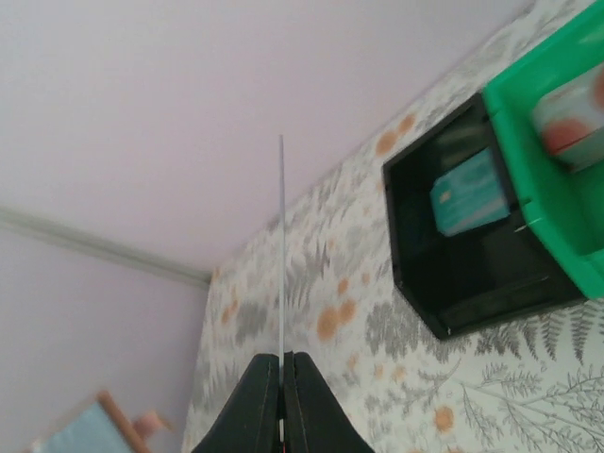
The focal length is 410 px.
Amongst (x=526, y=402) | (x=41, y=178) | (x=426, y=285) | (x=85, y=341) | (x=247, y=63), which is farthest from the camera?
(x=85, y=341)

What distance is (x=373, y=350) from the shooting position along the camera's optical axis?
1.511 ft

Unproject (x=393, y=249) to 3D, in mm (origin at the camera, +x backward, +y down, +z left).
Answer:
(-374, 21, -82)

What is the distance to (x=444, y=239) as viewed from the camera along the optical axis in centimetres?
41.7

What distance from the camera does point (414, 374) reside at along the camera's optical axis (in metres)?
0.403

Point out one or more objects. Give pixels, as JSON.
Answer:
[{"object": "black bin", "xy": [481, 293]}]

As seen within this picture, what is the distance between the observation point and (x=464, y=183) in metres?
0.404

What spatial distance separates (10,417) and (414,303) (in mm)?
760

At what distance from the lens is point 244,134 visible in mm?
622

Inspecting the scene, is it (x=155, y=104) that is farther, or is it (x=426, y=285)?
(x=155, y=104)

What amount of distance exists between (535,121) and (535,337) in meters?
0.173

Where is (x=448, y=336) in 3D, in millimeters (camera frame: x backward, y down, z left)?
(-350, 93, -124)

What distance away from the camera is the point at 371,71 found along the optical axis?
526mm

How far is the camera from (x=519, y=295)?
0.303 m

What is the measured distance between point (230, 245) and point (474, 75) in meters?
0.603

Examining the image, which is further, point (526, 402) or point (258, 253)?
point (258, 253)

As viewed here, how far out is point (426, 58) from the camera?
511 mm

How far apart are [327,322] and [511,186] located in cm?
32.1
